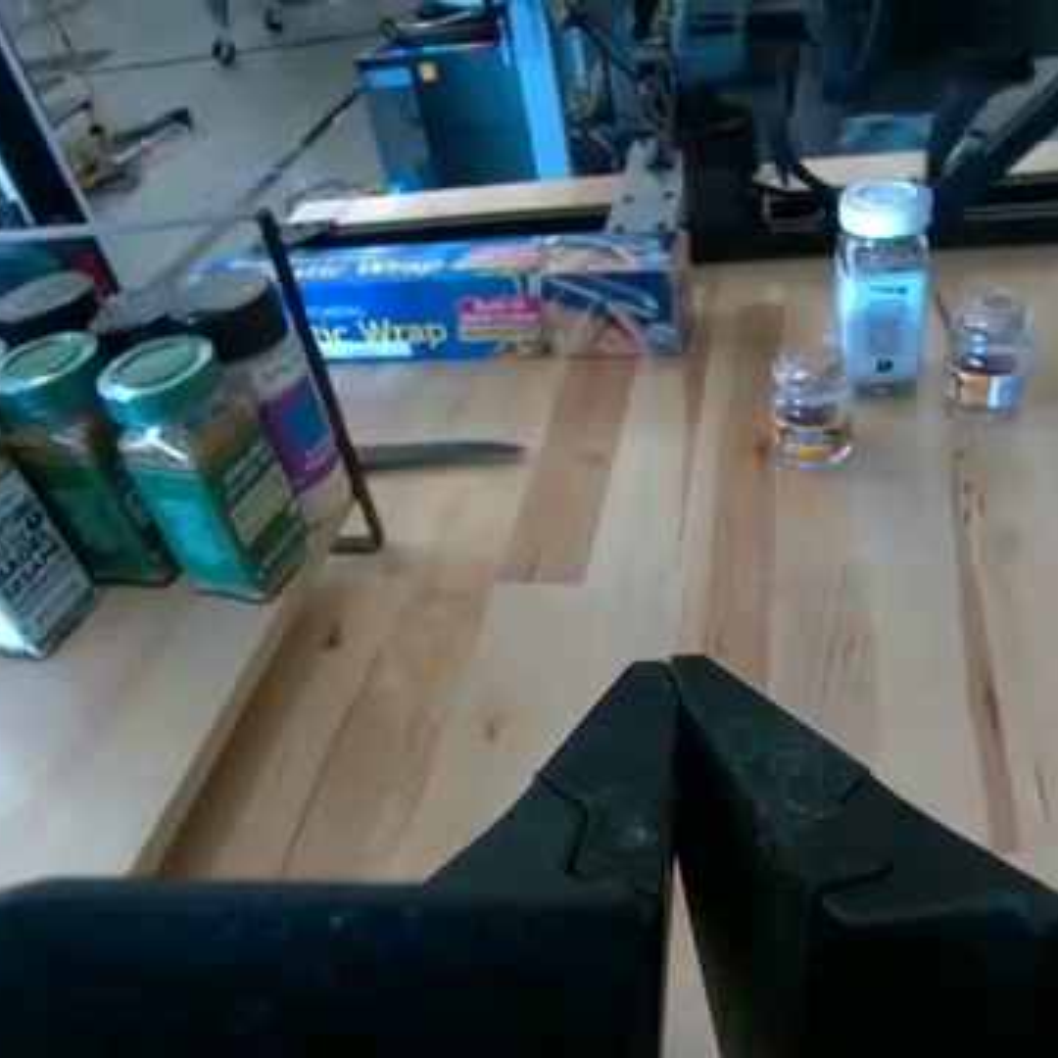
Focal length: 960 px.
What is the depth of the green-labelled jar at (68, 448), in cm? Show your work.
Real size ≈ 10.6 cm
Edge pixels: (30, 342), (116, 579)
Size in pixels = √((116 − 30)² + (579 − 342)²) = 252 px
Depth = focal length × real size / size in pixels = 960 × 10.6 / 252 = 40.4 cm
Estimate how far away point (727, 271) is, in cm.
66.4
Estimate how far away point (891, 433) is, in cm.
50.0
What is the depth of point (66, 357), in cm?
37.4
